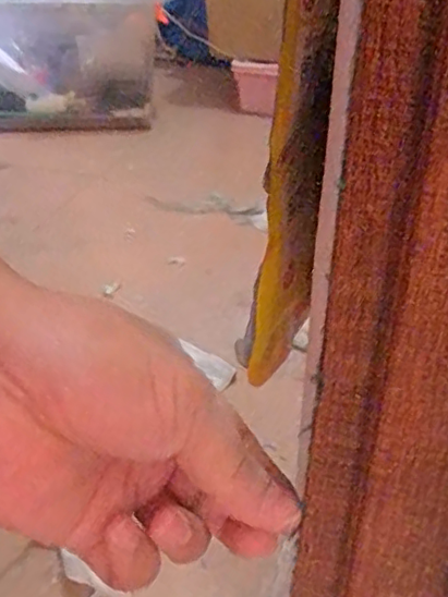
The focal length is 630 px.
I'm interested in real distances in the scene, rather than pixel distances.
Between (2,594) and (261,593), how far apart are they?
7.81 inches

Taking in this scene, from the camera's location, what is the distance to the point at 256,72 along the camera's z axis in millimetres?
1619

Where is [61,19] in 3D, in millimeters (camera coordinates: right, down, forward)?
(-385, -664, 1478)

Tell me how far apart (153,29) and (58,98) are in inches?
11.84

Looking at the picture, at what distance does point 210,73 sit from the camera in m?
1.700

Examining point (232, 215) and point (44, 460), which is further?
point (232, 215)

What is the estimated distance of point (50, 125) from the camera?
1.404 metres

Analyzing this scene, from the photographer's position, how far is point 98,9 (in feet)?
4.932

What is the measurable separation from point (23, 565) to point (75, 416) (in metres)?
0.396

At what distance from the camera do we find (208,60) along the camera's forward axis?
1.694 metres

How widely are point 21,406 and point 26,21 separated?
4.937ft

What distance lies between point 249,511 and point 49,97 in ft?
4.565

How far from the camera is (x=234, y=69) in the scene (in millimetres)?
1645

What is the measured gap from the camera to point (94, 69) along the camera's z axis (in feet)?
4.925

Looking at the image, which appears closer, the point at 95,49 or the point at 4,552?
the point at 4,552

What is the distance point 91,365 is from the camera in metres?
0.189

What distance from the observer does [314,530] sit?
21.2cm

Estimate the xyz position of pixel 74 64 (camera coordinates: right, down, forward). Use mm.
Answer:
(-356, -558, 1488)

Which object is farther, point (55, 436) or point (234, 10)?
point (234, 10)

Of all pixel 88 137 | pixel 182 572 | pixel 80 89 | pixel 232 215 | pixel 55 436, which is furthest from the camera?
pixel 80 89

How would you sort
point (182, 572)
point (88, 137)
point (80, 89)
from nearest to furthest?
point (182, 572) → point (88, 137) → point (80, 89)

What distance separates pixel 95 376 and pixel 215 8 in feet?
5.308

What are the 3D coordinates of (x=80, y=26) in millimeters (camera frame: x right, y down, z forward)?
(-345, -653, 1494)
